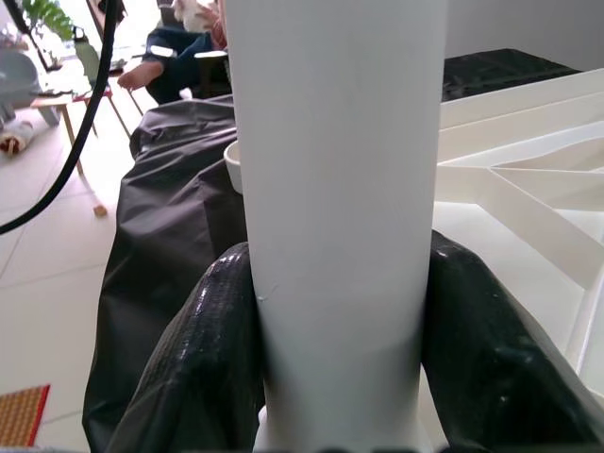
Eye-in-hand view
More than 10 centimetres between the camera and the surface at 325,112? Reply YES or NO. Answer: NO
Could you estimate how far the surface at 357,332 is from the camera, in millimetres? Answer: approx. 67 millimetres
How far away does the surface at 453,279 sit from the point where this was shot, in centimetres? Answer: approx. 6.7 centimetres
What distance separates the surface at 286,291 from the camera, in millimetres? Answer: approx. 66 millimetres
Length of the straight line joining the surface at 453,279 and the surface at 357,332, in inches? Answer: approx. 0.8 inches
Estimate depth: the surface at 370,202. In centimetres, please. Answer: approx. 6.0 centimetres
